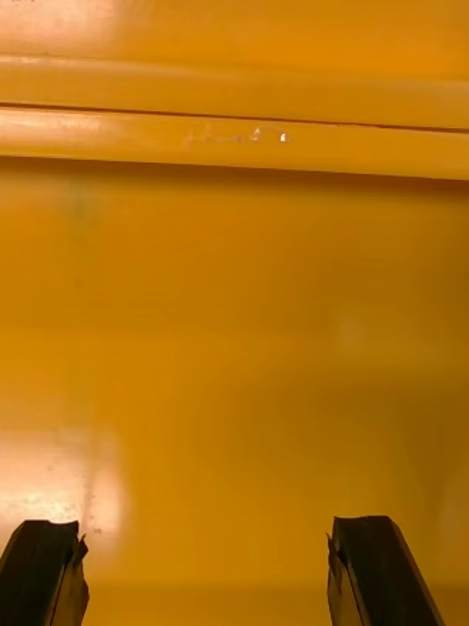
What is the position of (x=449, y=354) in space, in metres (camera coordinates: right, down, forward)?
(0.105, 0.020, 0.278)

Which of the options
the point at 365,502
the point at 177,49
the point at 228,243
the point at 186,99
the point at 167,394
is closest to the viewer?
the point at 186,99

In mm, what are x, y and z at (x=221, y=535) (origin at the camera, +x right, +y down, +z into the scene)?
(-7, 117, 303)

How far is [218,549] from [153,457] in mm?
66

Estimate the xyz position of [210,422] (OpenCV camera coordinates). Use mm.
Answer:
(-12, 54, 280)

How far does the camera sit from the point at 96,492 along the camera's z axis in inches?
11.36

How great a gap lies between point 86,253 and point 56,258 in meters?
0.014

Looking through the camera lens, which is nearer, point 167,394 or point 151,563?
point 167,394

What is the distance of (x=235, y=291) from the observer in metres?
0.259

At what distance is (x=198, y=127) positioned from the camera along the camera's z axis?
6.84 inches

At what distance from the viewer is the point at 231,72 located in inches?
6.73

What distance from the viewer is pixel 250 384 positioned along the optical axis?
0.902ft

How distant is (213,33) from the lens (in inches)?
8.76

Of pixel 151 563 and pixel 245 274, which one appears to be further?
pixel 151 563

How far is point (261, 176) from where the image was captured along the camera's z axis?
0.243 m

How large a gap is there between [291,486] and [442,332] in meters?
0.109

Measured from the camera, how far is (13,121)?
0.553 ft

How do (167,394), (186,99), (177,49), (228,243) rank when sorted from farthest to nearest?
(167,394)
(228,243)
(177,49)
(186,99)

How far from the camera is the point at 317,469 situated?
29.4 centimetres

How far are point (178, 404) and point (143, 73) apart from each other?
160mm

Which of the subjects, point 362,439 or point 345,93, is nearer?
point 345,93

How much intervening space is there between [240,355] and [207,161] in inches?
4.55
